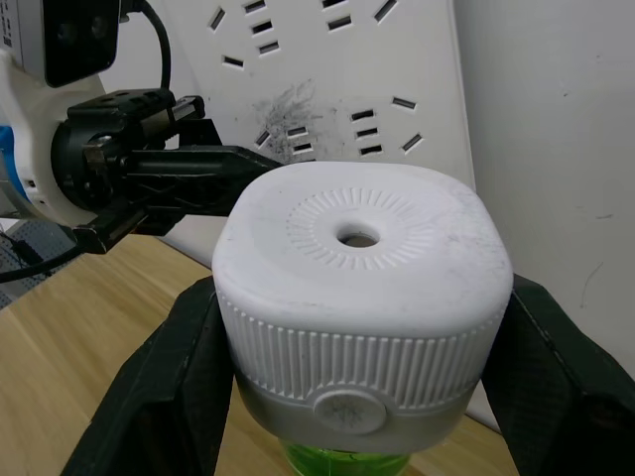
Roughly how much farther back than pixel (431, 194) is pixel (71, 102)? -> 3.1 inches
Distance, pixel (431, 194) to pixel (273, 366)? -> 2.0 inches
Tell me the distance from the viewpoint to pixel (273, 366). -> 2.7 inches
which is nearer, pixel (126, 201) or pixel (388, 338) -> pixel (388, 338)
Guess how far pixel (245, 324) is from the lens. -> 2.6 inches
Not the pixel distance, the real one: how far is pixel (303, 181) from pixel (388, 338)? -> 1.9 inches
